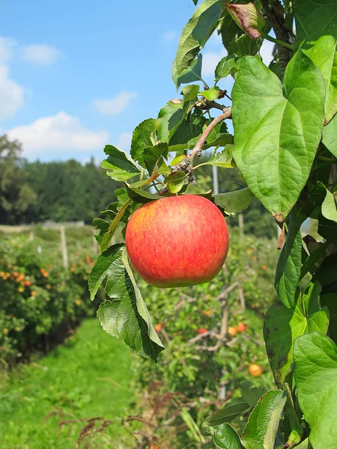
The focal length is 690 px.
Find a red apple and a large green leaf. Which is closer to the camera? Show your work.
Red apple: pixel (177, 241), depth ≈ 53.5 cm
Large green leaf: pixel (277, 128), depth ≈ 48.5 cm
Compare the depths: 48.5 < 53.5
Closer: large green leaf
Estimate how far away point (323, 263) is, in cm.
62.0
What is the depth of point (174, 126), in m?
0.612
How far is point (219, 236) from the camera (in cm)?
55.4
